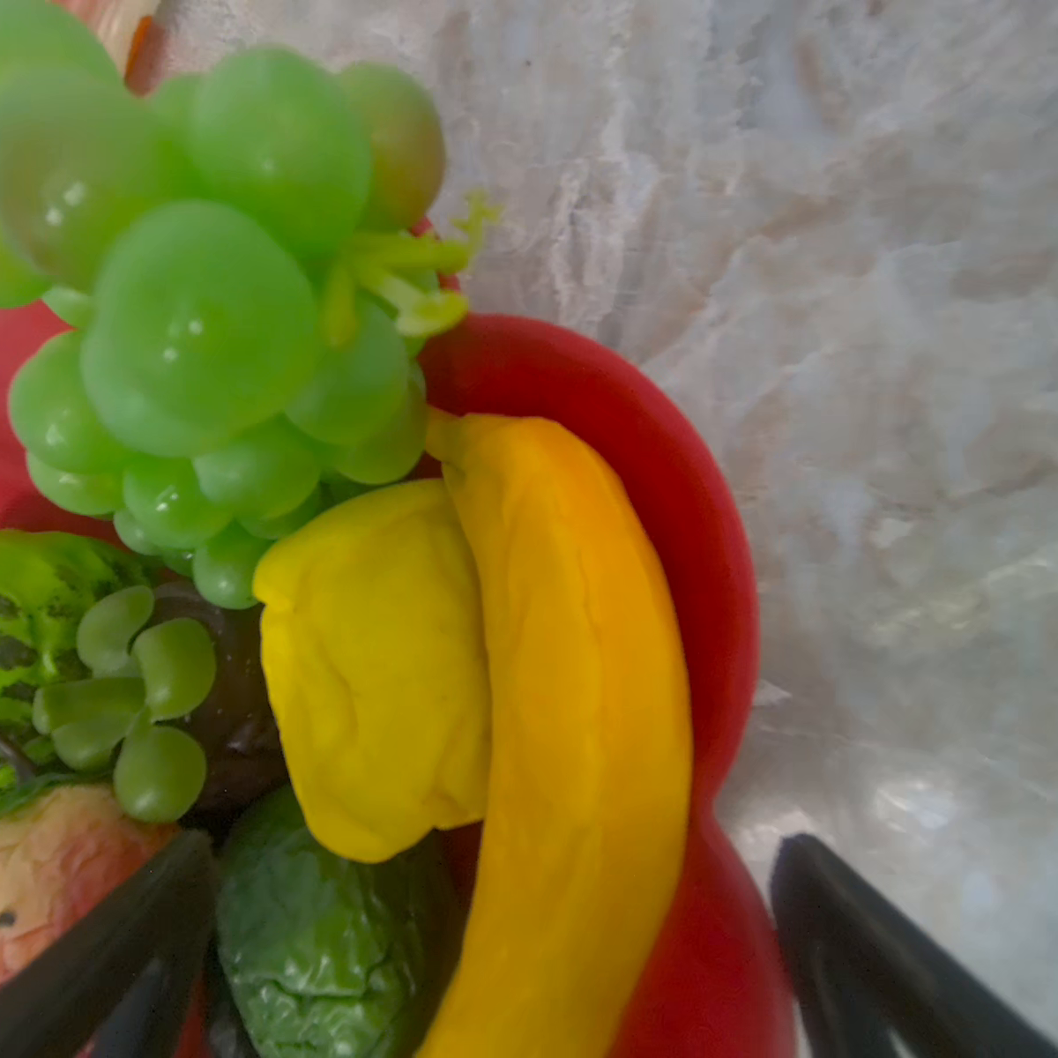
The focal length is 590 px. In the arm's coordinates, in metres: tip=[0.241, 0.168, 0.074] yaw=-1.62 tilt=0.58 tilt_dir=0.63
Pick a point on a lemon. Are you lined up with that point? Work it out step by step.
Lemon: pixel (375, 668)
Going straight down, the gripper lands at: (597, 736)
Error right in the image ≈ -0.021 m
Error up in the image ≈ 0.029 m
Image right, in the arm's axes = (cos(yaw), sin(yaw)) = (cos(-1.62), sin(-1.62)) = (-0.049, -0.999)
Image up, in the arm's axes = (-sin(yaw), cos(yaw)) = (0.999, -0.049)
Move = error right × image right + error up × image up = -0.021 × (-0.049, -0.999) + 0.029 × (0.999, -0.049) = (0.030, 0.020) m
New position = tip + move = (0.241, 0.168) + (0.030, 0.020) = (0.271, 0.188) m
Length of the move = √(0.030² + 0.020²) = 0.036 m
Lined up (within 0.02 m)? 0.036 ≥ 0.02, so no
